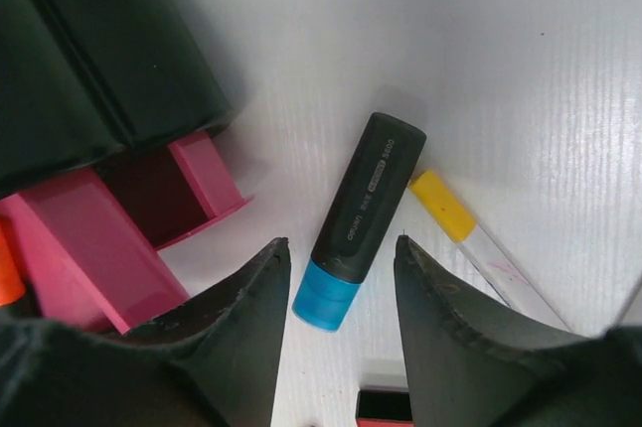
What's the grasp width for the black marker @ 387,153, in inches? Best guess: 1.0 inches.
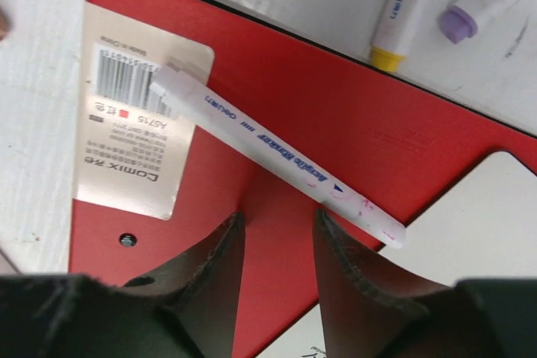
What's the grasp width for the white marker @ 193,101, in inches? Best guess: 0.5 inches.
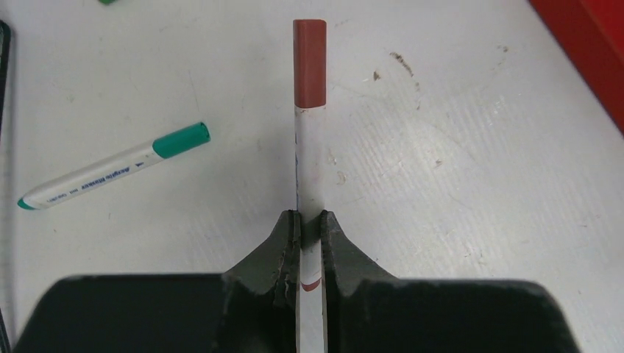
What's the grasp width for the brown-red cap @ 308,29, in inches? Best guess: 0.4 inches.
